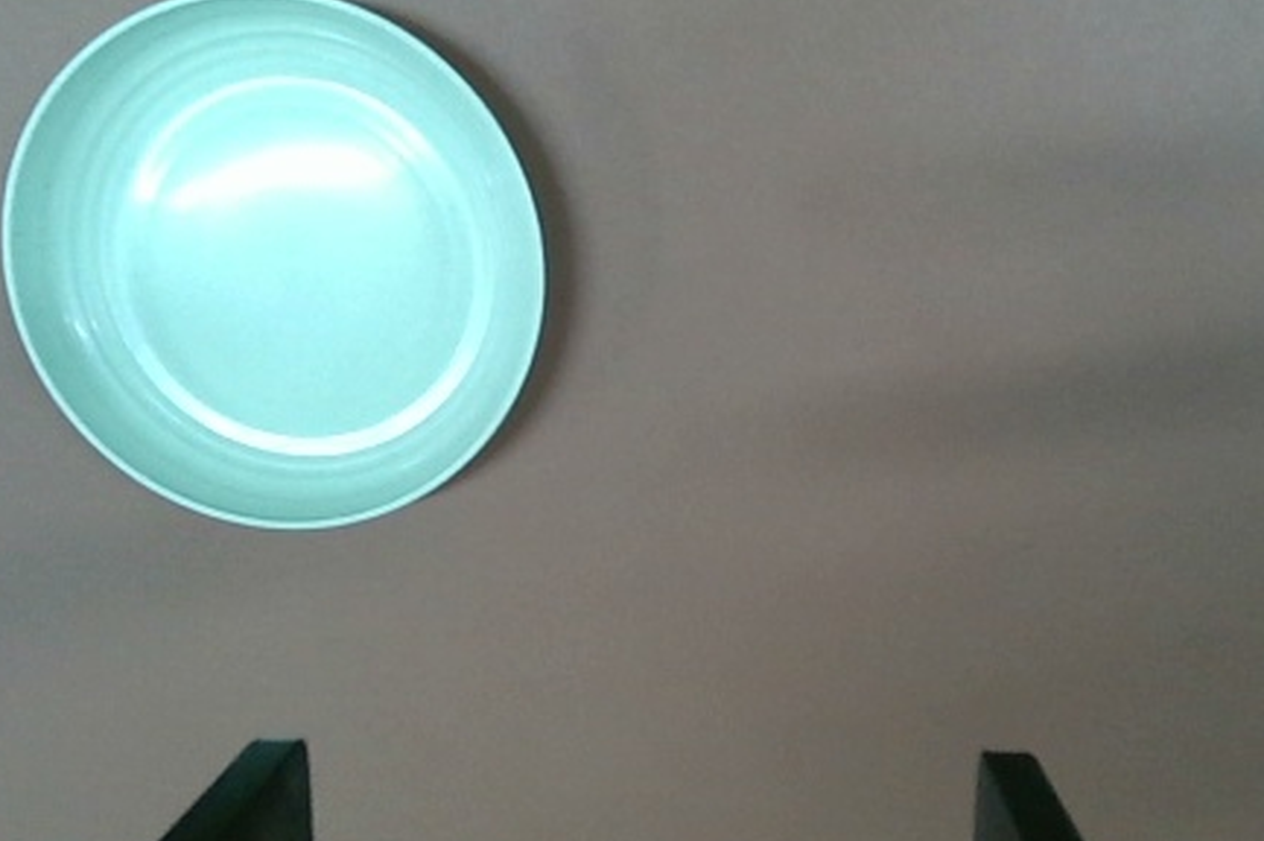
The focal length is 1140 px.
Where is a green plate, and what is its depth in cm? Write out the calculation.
Position in the image: (275, 246)
Opposite edges: (75, 59), (471, 455)
Apparent size = √((471 - 75)² + (455 - 59)²) = 560 px
Real size ≈ 19.8 cm
Depth = focal length × real size / apparent size = 1140 × 19.8 / 560 = 40.3 cm
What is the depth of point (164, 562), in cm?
46.6
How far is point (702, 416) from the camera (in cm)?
45.2
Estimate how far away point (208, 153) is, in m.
0.425
